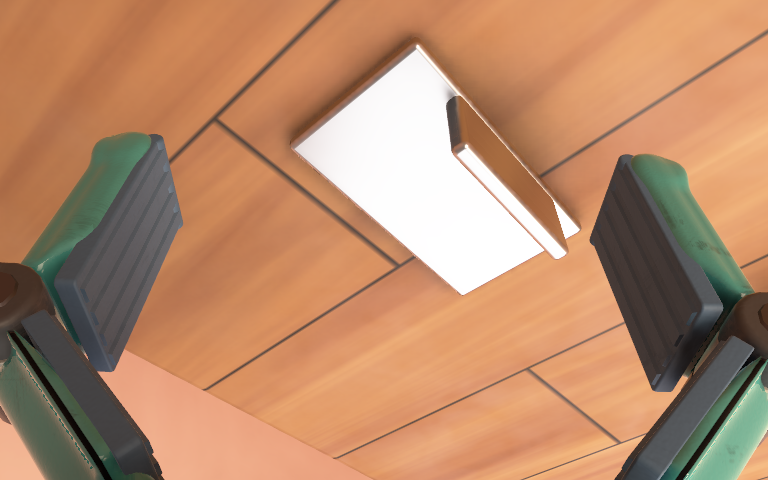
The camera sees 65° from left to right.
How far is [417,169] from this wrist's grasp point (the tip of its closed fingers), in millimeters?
66

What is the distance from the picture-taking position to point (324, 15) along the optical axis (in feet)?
0.563

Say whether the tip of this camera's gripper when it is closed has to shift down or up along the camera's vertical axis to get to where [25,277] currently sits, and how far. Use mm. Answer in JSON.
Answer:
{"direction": "down", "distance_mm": 18}

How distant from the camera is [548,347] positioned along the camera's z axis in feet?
0.890

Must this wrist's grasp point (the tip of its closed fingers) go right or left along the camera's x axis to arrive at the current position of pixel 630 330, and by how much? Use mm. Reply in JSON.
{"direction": "right", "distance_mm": 48}

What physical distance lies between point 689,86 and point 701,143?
0.91 inches

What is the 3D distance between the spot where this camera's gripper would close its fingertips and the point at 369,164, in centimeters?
6.4

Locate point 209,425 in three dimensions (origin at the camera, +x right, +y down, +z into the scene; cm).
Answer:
(-41.9, 44.6, 144.5)

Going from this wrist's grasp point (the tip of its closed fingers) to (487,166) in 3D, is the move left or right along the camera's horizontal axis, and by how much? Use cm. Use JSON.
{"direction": "right", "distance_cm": 2.7}

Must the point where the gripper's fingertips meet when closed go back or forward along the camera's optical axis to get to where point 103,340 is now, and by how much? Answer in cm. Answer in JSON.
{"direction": "back", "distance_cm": 3.2}

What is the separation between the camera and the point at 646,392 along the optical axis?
0.964 ft

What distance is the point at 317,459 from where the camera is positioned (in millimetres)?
1652

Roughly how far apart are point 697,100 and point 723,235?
6.3 centimetres

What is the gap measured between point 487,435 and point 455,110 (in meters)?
0.209

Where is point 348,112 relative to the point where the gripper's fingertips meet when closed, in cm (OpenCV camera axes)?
(-1.2, -2.7, 5.0)

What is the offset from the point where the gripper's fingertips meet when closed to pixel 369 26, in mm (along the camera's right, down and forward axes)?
(-6, -50, 38)

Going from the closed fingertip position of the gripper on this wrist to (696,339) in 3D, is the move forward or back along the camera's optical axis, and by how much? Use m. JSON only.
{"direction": "back", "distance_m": 0.035}

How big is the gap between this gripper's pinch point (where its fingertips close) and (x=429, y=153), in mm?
63

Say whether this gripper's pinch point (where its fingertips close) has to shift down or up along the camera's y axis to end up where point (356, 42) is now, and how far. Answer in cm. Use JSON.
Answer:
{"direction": "up", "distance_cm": 4.6}

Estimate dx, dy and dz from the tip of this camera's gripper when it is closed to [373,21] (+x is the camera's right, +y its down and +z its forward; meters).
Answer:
(-0.004, -0.051, 0.037)
